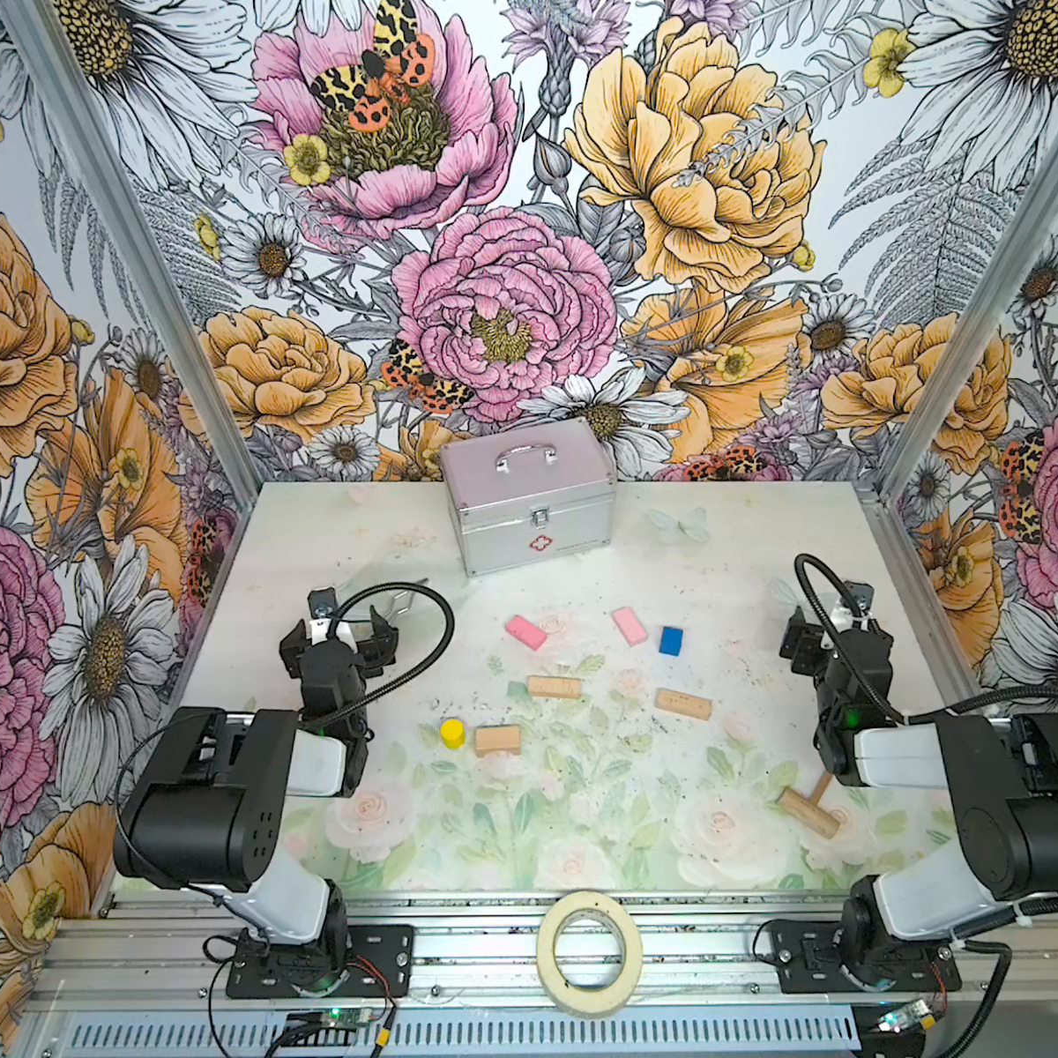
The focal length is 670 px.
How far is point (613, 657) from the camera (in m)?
1.010
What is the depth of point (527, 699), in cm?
96.0
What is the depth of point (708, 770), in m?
0.903
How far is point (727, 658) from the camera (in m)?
1.014
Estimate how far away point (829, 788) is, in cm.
88.0
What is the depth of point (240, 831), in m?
0.457
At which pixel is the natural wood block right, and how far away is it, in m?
(697, 706), 0.947 m
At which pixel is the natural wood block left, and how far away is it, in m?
(540, 685), 0.967 m
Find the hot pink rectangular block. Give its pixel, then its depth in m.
(521, 629), 1.031 m
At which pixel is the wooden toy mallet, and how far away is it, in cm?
(806, 810), 84.3 cm
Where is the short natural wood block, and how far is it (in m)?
(502, 739), 0.902 m
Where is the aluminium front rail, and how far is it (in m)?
(484, 974), 0.747 m
